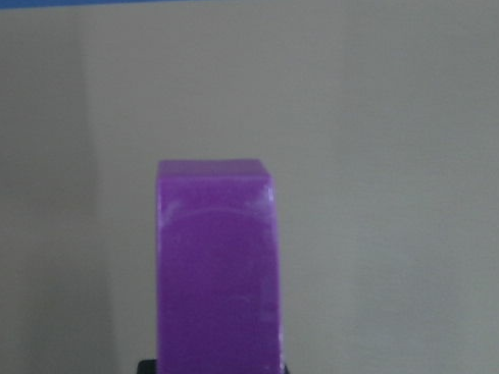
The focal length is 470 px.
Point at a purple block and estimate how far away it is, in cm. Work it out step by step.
Pixel: (217, 236)
Edges: (157, 266), (278, 266)
Size in pixels = 278 - 157 = 121 px
True size: about 3.1 cm
Distance from the camera = focal length * true size / size in pixels = 470 * 3.1 / 121 = 12.0 cm
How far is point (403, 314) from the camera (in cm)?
27.9
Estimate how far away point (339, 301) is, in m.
0.274
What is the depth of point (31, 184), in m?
0.251
